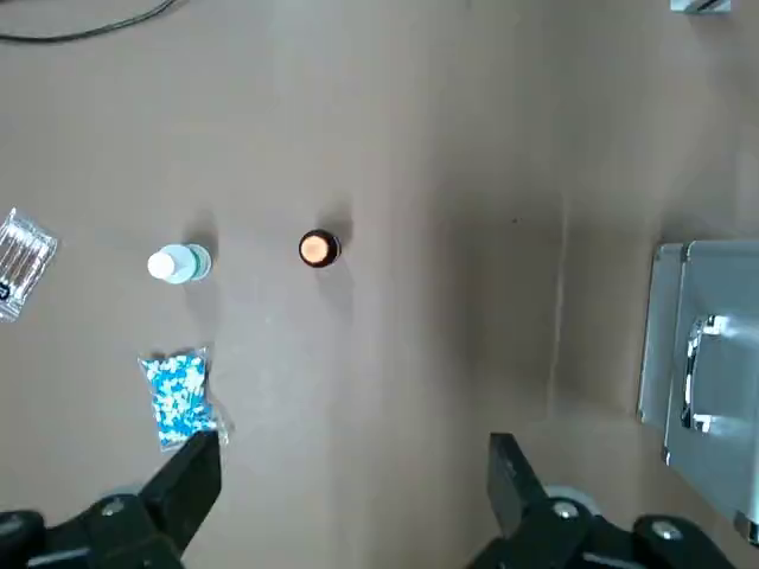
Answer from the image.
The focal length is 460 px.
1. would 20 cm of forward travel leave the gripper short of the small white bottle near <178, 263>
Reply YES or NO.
YES
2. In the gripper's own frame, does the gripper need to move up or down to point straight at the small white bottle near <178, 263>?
up
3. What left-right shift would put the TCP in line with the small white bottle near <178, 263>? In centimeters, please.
22.7 cm to the left
